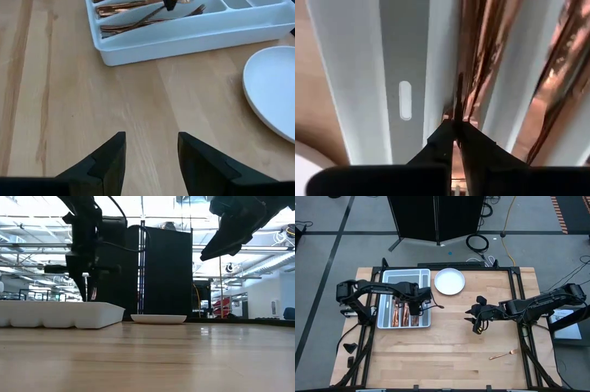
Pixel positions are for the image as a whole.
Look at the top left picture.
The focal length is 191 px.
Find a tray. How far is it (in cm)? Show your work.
Pixel: (192, 28)
Edges: (91, 32), (289, 32)
Apparent size = 289 - 91 = 198 px
True size: about 36.7 cm
Depth = focal length * true size / apparent size = 191 * 36.7 / 198 = 35.4 cm
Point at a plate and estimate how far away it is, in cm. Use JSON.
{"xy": [286, 92], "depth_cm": 30.2}
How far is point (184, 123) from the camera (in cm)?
27.9
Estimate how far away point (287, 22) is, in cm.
35.9
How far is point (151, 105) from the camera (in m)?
0.294
